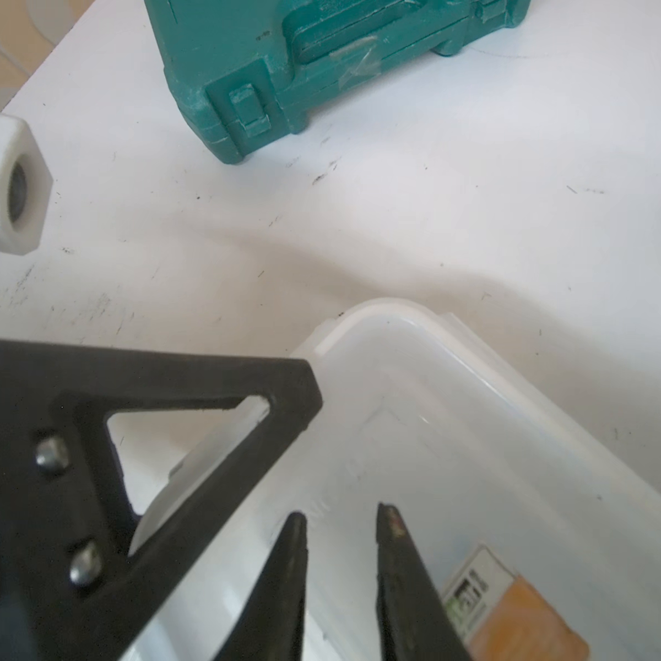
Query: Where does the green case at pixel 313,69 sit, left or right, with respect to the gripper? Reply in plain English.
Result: Should be left.
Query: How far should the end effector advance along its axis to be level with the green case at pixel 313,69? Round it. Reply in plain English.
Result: The green case at pixel 313,69 is 21 centimeters ahead.
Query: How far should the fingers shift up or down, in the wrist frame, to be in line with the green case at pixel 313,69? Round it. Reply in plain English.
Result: It's 12 centimeters up.
